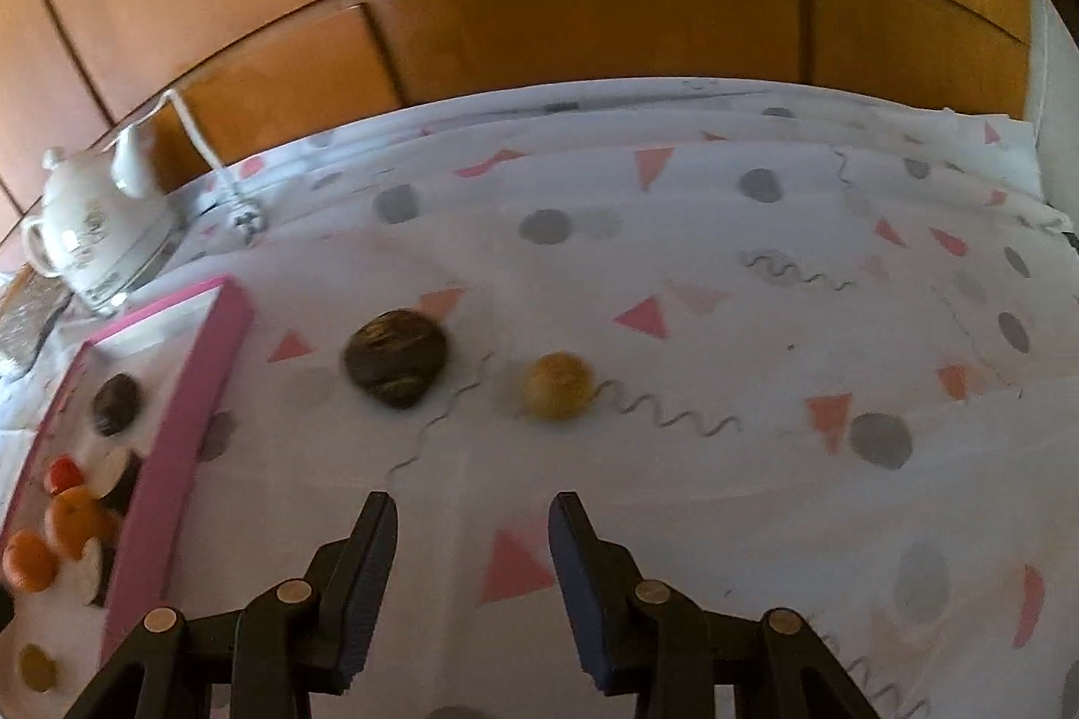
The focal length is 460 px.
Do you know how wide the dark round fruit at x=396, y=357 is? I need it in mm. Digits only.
41
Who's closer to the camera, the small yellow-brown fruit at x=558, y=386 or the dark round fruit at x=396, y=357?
small yellow-brown fruit
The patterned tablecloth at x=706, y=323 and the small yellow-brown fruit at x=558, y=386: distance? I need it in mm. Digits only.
83
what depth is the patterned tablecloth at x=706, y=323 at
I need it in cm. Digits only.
18.6
